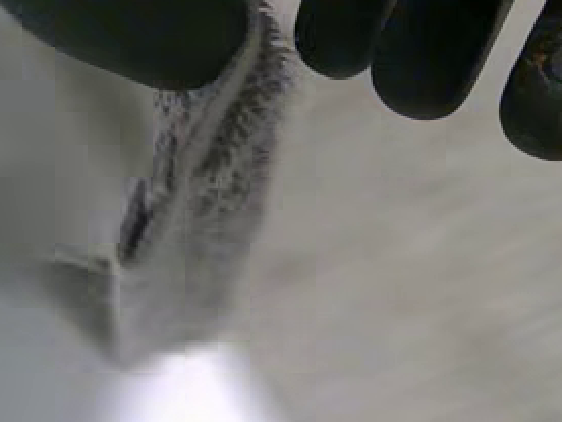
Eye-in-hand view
I'd like to know the distance between the surface at x=420, y=164 and the surface at x=379, y=304. Roughly is fine. Say it as you would aloud.
ten centimetres
Give me the range from the camera to the surface at x=343, y=225. Roughly is fine. Say it as you would aloud.
fifty-six centimetres
Please tell me the depth of the surface at x=371, y=219 as seen from the camera. Roughly is fine. Say it as you would aloud.
fifty-six centimetres
